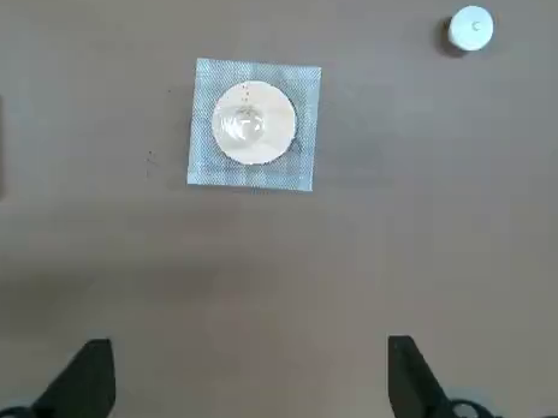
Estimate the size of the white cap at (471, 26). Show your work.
Real span ≈ 5.1 cm
Opposite edges: (471, 6), (471, 51)
Span in pixels = 51 - 6 = 45 px
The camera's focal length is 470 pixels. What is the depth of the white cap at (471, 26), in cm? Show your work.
Depth = focal length * real span / span in pixels = 470 * 5.1 / 45 = 53.3 cm
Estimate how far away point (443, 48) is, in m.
0.585
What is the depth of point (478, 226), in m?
0.601
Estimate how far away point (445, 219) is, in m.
0.600
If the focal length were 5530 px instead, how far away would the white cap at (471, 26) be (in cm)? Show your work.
Depth = focal length * real span / span in pixels = 5530 * 5.1 / 45 = 626.7 cm
